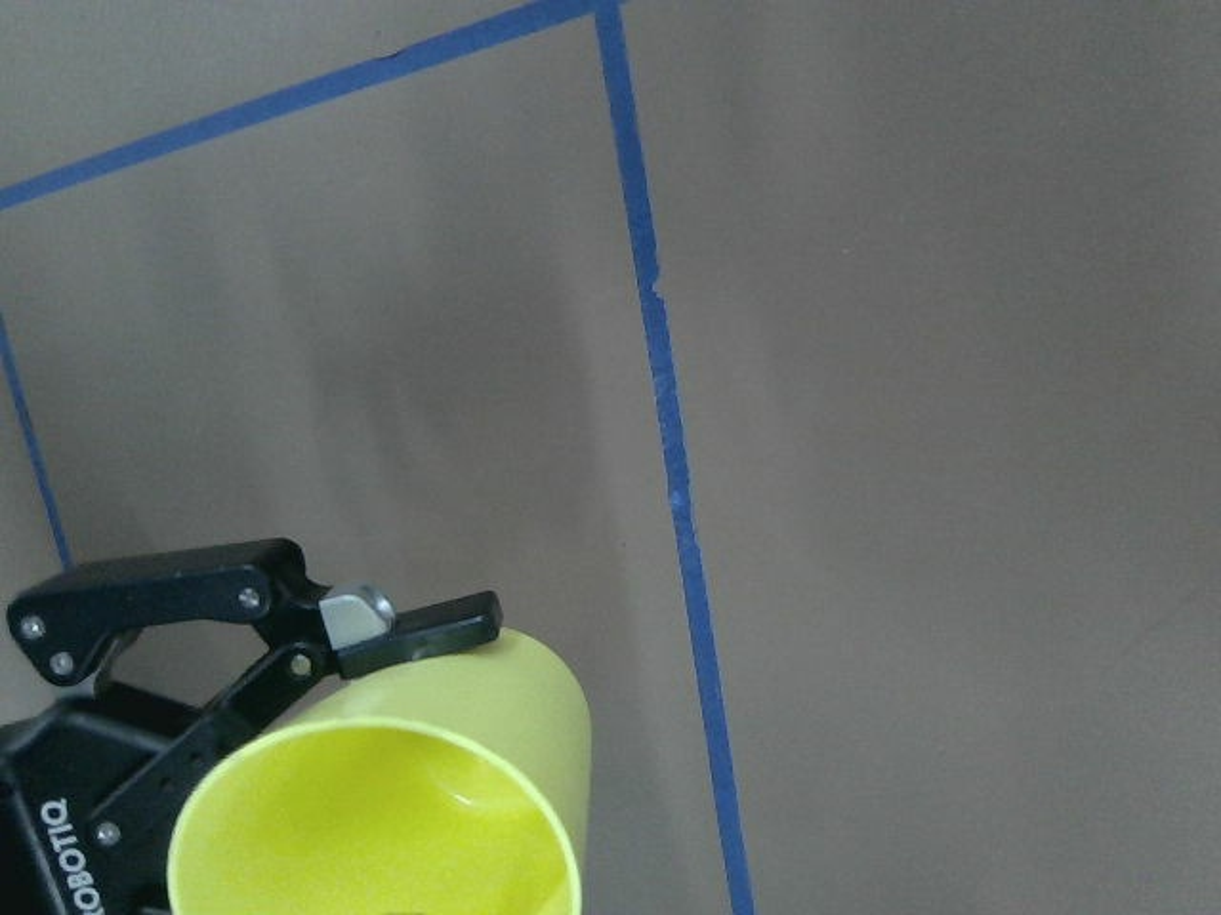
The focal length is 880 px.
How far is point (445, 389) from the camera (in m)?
0.363
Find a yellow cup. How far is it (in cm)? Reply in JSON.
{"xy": [426, 792], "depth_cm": 21.9}
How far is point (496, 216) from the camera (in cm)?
33.5
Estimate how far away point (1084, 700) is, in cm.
29.2
